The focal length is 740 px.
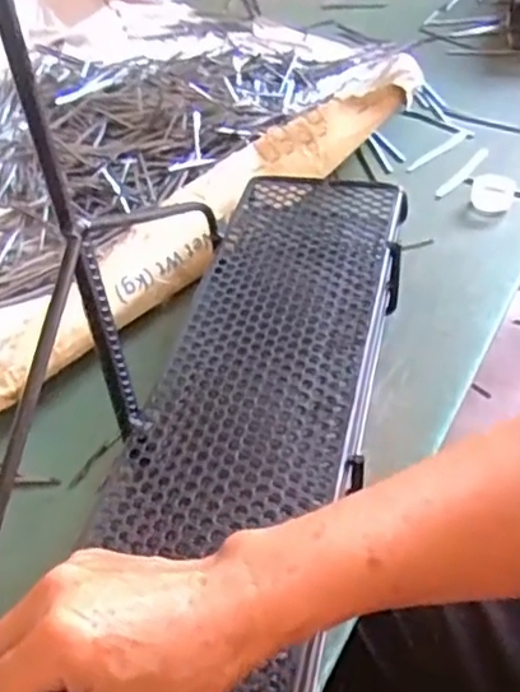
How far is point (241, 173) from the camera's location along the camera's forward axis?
72.4cm

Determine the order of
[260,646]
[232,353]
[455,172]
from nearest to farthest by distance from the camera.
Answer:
[260,646], [232,353], [455,172]

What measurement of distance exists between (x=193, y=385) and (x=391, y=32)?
870mm

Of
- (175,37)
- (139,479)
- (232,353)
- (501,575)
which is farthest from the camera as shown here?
(175,37)

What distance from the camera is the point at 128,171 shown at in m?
0.828

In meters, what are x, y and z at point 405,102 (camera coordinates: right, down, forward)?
(0.161, -0.271, 0.814)

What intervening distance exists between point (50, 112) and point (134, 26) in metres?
0.301

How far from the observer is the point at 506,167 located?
0.814m

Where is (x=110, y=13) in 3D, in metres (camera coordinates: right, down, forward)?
(-0.248, -0.551, 1.178)

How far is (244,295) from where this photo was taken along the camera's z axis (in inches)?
26.76

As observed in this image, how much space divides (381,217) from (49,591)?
48.7cm

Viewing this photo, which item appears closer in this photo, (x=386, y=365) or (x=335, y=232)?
(x=386, y=365)

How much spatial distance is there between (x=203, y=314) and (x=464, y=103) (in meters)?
0.483

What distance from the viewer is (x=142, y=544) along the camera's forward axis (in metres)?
0.531

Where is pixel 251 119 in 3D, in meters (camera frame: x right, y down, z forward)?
(-0.010, -0.267, 0.853)

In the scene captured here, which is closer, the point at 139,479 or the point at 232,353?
the point at 139,479

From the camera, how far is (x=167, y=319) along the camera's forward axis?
0.686 meters

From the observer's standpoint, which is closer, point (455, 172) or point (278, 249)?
point (278, 249)

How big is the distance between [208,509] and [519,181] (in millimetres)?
501

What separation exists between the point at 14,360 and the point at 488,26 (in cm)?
90.0

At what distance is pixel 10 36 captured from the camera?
1.003 ft

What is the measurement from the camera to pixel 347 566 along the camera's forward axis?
0.304 meters

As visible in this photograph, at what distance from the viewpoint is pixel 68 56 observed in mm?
1095
